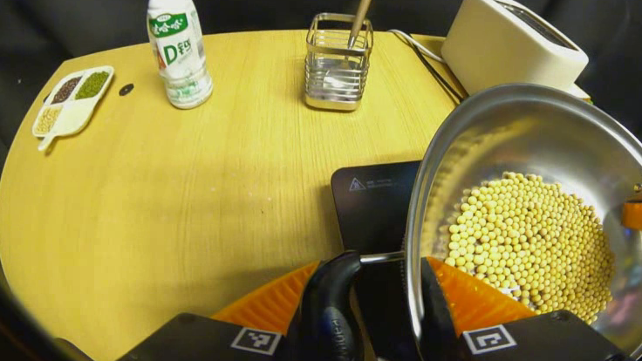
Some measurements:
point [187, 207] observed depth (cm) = 26
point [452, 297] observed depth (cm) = 9
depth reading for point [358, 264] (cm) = 13
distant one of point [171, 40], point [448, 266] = point [171, 40]
